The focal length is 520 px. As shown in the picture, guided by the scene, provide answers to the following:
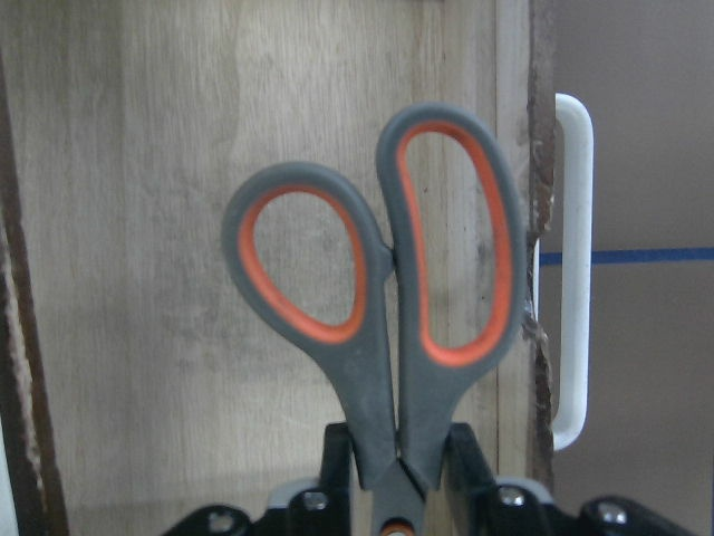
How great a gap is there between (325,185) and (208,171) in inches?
4.90

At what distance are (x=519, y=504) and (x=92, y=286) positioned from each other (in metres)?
0.208

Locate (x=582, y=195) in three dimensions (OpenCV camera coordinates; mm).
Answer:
(104, -34, 240)

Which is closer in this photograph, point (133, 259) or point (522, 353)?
point (522, 353)

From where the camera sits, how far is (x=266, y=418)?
0.847ft

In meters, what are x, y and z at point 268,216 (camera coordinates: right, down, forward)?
(-0.043, -0.026, 0.250)

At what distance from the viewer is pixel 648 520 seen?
102 mm

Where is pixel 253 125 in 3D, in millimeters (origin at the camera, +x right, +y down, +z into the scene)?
(-49, -68, 245)

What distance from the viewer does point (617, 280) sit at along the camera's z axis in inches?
15.28

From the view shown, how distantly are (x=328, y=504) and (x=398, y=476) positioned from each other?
4.1 cm

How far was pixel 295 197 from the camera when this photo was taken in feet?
0.824

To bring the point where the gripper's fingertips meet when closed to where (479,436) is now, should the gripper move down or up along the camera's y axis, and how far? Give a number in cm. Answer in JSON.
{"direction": "down", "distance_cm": 2.1}

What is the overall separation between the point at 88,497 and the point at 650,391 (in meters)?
0.386

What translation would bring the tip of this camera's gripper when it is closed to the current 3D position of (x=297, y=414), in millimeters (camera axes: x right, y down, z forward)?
(-43, 15, 100)

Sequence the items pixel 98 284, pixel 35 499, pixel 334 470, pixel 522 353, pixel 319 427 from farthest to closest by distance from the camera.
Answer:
pixel 319 427
pixel 98 284
pixel 522 353
pixel 35 499
pixel 334 470

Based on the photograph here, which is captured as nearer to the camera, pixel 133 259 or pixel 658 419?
pixel 133 259

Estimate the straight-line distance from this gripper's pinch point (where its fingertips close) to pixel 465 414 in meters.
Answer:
0.097

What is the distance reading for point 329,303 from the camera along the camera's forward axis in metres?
0.259

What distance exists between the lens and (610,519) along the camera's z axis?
10.2 cm

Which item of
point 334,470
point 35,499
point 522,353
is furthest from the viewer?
point 522,353

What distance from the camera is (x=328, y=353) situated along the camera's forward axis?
139mm

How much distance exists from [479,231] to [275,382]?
0.123 metres

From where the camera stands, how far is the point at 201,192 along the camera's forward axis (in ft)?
0.798

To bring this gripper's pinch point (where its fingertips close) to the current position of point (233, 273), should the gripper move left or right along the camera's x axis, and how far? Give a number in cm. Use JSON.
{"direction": "left", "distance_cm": 4.6}

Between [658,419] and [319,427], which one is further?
[658,419]

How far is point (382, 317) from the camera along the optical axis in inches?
5.50

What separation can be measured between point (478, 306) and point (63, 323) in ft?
0.629
